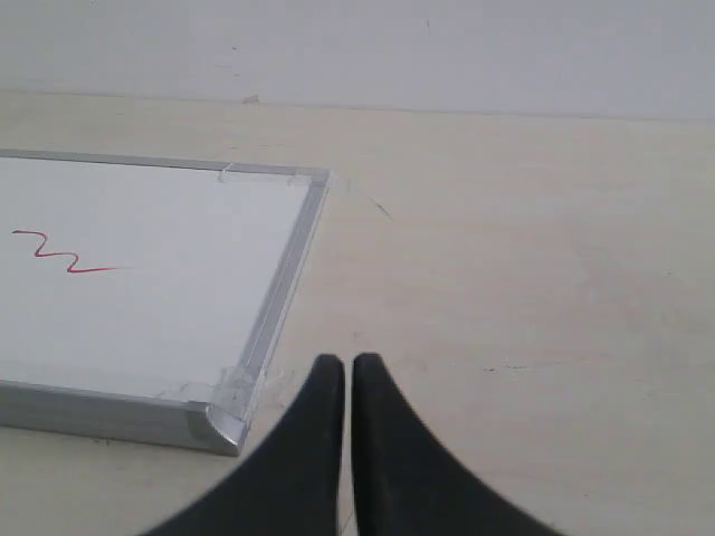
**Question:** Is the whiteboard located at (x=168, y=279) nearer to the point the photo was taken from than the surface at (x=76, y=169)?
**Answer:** Yes.

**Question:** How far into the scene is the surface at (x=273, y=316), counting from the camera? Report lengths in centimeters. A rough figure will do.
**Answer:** That's 38 centimeters.

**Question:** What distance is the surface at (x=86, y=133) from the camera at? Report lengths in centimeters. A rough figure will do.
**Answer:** Depth: 61 centimeters.

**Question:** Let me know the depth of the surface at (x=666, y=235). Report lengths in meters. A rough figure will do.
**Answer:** The surface at (x=666, y=235) sits about 0.46 meters away.

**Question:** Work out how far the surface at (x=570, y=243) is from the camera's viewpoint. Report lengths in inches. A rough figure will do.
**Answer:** Around 18 inches.

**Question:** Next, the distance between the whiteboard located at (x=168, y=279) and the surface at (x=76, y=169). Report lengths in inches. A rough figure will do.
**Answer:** Roughly 8 inches.

